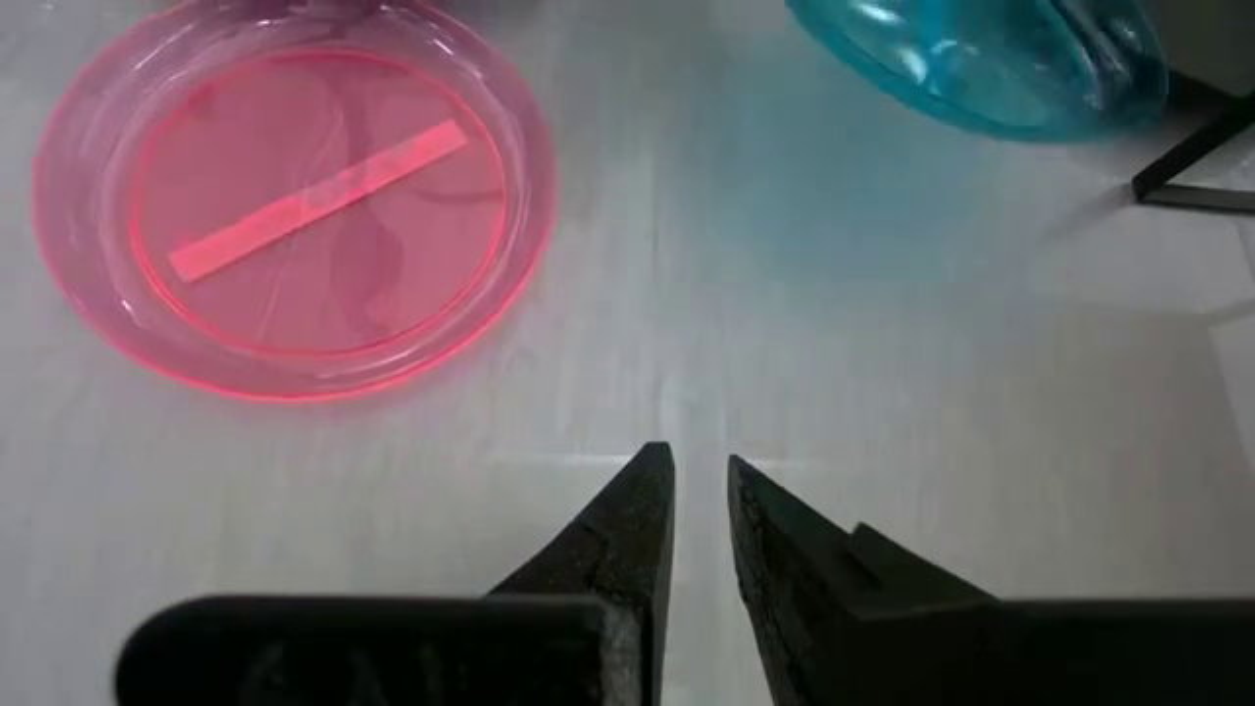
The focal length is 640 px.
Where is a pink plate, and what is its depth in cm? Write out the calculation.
Position in the image: (295, 197)
Endpoints: (34, 197), (551, 203)
Apparent size = √((551 − 34)² + (203 − 197)²) = 517 px
Physical size ≈ 16.4 cm
Depth = focal length × physical size ÷ apparent size = 640 × 16.4 ÷ 517 = 20.3 cm
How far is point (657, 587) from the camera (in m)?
0.074
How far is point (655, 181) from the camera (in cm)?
24.3
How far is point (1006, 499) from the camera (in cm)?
22.4
